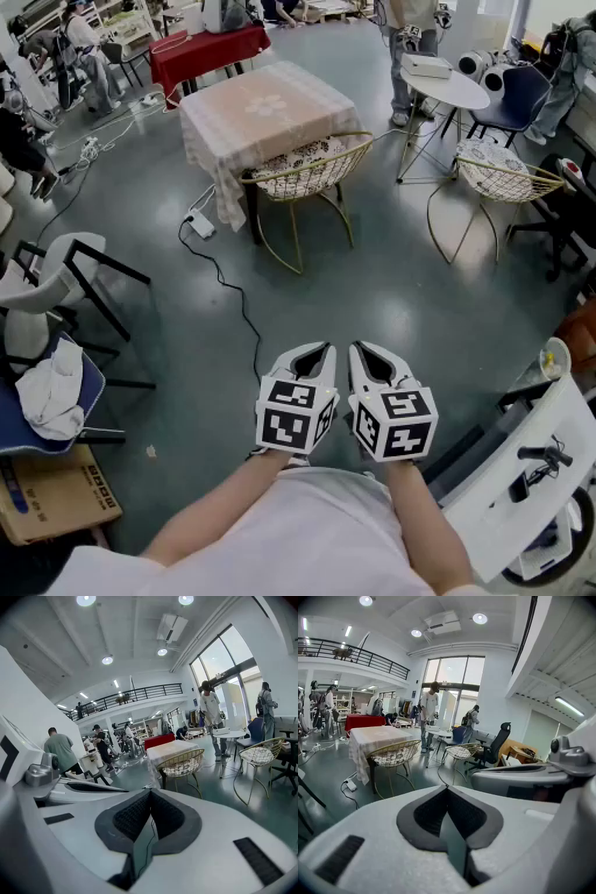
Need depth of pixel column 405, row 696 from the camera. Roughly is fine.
The estimated depth of pixel column 405, row 696 from the camera is 16 feet.
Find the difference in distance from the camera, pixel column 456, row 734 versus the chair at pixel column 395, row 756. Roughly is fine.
Pixel column 456, row 734 is farther from the camera than the chair at pixel column 395, row 756 by 4 feet.
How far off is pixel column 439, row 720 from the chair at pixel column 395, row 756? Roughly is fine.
The vector from the chair at pixel column 395, row 756 to pixel column 439, row 720 has a length of 10 feet.
